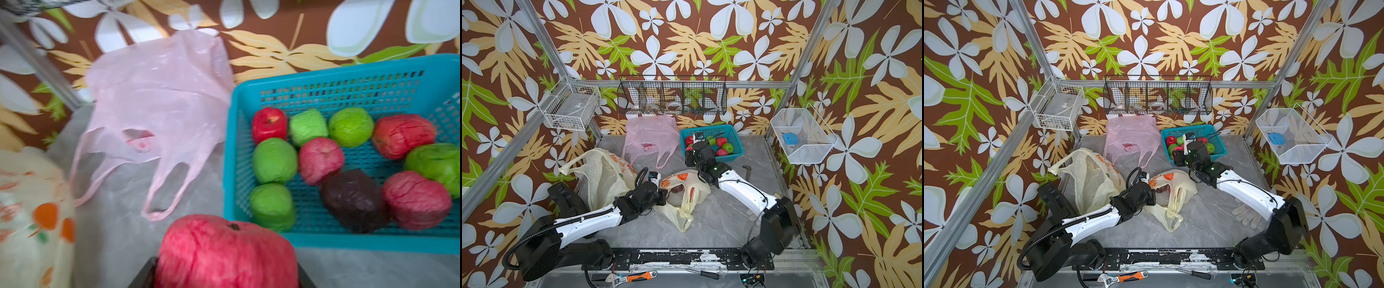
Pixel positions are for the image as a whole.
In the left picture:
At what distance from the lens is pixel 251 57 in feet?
1.399

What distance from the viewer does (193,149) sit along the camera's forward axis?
33.7 cm

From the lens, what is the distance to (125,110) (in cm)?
40.3

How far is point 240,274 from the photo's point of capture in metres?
0.061

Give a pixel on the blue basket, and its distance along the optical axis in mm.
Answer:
[334, 70], 346 mm

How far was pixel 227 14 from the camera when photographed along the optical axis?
373mm

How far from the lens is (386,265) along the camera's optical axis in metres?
0.273

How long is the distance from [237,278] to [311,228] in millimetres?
287

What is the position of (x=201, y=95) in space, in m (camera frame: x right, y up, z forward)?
(-0.053, 0.081, 0.361)

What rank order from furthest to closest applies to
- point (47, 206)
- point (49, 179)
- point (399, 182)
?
point (49, 179) → point (47, 206) → point (399, 182)

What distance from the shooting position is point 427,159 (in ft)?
0.914

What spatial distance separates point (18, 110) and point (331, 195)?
2.519 ft

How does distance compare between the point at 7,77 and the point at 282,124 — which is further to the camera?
the point at 7,77

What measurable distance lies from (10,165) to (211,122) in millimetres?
348

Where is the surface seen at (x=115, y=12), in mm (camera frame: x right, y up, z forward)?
(-238, 251, 409)

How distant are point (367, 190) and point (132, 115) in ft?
1.360

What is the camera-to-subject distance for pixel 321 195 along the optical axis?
11.45 inches

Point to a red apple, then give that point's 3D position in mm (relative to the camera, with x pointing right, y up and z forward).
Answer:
(227,273), at (-1, -38, 61)

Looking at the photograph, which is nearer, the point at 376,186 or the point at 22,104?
the point at 376,186
